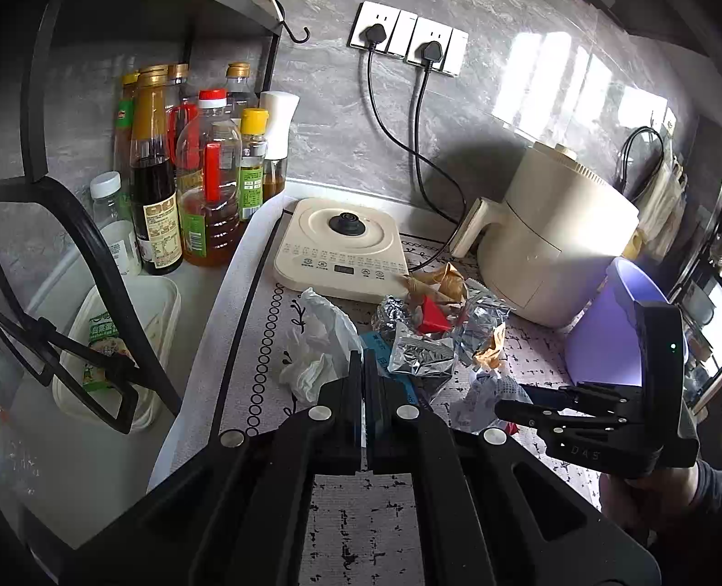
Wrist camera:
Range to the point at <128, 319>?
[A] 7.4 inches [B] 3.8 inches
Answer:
B
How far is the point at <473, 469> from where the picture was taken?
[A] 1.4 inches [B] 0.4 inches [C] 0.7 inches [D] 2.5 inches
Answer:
D
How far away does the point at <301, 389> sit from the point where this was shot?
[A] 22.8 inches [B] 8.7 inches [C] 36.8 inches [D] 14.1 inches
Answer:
B
